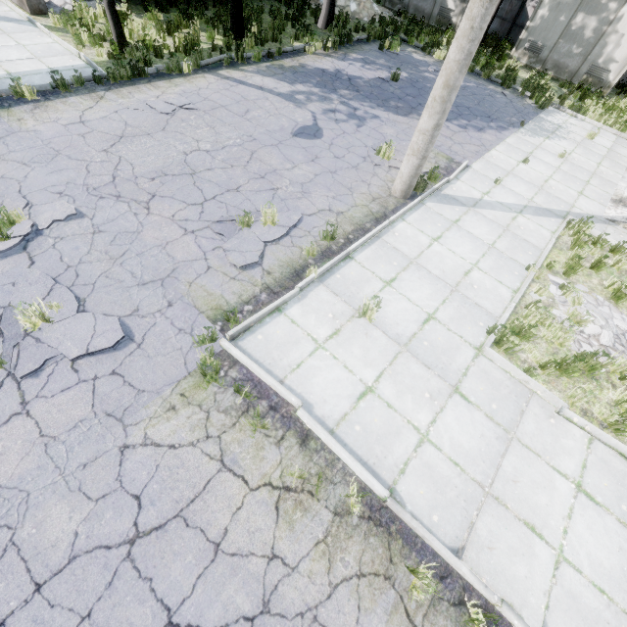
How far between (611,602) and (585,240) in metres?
7.78

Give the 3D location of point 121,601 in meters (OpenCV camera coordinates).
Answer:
(-1.87, 2.80, 3.06)

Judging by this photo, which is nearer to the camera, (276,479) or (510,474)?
(276,479)

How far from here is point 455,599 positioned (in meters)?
3.47

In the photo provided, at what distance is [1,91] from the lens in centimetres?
762

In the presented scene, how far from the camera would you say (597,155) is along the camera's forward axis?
38.2 feet

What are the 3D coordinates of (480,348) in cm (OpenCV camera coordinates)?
(296, 62, 555)

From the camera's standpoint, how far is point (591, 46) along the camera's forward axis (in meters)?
15.6

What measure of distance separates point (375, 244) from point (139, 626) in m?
6.54

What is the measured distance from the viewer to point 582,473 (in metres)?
4.53

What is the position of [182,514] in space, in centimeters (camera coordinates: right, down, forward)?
(-147, 226, 352)

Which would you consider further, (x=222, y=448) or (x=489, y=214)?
(x=489, y=214)

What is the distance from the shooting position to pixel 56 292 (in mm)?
4801

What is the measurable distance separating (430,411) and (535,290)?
4.02m

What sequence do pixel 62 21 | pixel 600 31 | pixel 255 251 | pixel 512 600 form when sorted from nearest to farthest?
pixel 512 600
pixel 255 251
pixel 62 21
pixel 600 31

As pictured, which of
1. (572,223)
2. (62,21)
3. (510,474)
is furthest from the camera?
(62,21)

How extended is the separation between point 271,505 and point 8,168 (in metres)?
8.06

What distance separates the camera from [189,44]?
10.9 meters

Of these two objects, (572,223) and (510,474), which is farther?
(572,223)

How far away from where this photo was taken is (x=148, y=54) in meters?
10.5

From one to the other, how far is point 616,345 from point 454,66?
20.1 feet

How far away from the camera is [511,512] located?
13.4ft

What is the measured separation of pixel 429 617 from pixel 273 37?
17818mm
